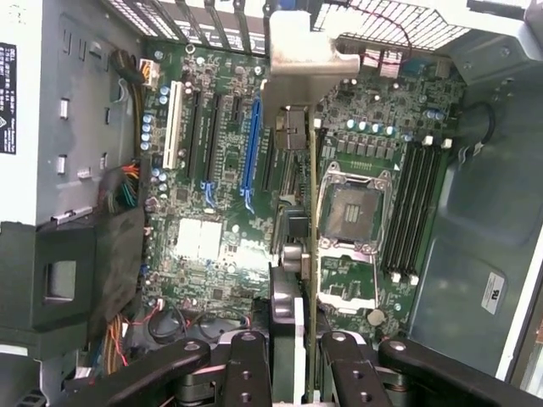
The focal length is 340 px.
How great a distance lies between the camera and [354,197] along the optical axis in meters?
0.35

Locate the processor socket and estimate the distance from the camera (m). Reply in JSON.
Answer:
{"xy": [347, 208], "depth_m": 0.356}

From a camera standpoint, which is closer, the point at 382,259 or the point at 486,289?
the point at 486,289

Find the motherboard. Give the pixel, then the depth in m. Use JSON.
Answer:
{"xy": [211, 238], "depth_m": 0.359}

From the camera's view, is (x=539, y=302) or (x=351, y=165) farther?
(x=351, y=165)

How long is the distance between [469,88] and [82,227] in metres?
0.37

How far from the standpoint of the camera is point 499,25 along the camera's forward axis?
204mm

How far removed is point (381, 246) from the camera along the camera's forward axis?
363 millimetres

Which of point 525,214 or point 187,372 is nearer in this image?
point 187,372

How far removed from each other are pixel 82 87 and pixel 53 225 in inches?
4.02

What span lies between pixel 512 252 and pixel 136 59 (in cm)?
35.9

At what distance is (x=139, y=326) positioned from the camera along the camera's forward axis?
14.58 inches

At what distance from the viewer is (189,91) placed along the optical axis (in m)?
0.33

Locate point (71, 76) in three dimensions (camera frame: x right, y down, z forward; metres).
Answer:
(-0.137, -0.090, 0.227)

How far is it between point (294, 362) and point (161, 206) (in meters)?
0.27

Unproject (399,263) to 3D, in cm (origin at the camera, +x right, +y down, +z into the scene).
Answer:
(14.1, 6.1, 36.6)

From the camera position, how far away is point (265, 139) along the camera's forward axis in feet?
1.12

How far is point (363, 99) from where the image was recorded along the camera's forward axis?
33.9cm

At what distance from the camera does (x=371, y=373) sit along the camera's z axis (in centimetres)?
8.3
